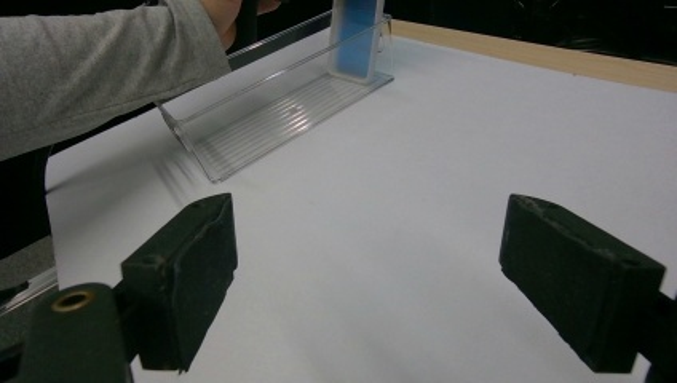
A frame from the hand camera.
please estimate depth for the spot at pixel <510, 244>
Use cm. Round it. Its depth is about 9 cm.
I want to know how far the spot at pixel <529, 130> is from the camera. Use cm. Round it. It's roughly 31 cm from the lens.
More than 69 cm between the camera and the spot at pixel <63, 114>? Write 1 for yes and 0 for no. 0
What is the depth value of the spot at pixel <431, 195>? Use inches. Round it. Approximately 11 in.
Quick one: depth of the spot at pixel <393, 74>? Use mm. 430 mm, roughly.
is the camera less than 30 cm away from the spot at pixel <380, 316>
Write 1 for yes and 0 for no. 1
